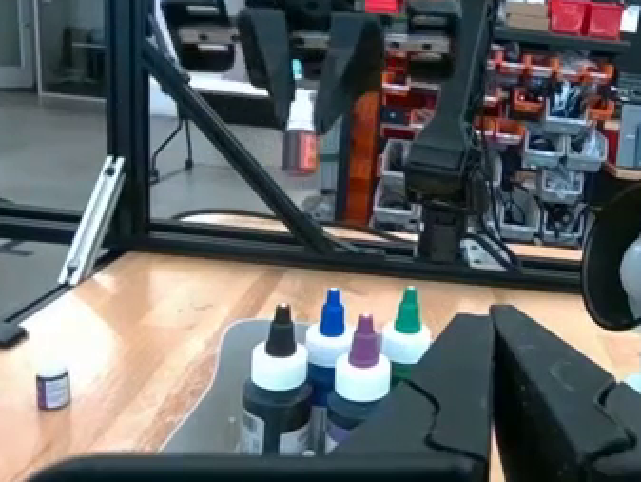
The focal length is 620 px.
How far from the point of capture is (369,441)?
0.061m

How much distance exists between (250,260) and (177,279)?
0.091 metres

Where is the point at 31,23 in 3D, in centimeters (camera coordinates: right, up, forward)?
(-211.1, 162.2, 496.3)

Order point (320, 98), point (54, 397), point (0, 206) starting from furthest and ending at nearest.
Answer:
point (0, 206), point (54, 397), point (320, 98)

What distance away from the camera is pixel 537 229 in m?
2.199

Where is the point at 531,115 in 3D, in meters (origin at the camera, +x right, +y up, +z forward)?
(0.756, 0.450, 2.105)

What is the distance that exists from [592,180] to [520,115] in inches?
14.94

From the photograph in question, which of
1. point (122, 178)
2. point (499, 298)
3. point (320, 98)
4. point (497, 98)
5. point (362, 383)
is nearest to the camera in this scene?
point (362, 383)

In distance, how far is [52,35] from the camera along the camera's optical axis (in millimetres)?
5008

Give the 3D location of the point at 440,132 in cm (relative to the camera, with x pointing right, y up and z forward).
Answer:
(13.3, 11.9, 66.3)

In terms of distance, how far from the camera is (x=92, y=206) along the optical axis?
2.280 feet

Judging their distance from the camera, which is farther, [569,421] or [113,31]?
[113,31]

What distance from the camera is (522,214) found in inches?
88.80

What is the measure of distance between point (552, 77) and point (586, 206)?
1.654 ft

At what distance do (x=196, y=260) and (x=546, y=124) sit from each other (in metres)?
1.695

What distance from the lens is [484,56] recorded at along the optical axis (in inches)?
26.76

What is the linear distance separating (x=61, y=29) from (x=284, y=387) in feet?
17.535

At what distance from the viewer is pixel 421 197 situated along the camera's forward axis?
70.3 cm

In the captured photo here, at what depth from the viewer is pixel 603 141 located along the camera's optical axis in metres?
2.101

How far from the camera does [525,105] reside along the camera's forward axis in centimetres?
209.8

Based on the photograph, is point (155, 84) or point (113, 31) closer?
point (113, 31)

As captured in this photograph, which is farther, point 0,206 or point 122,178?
point 0,206

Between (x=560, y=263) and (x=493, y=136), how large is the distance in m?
1.518
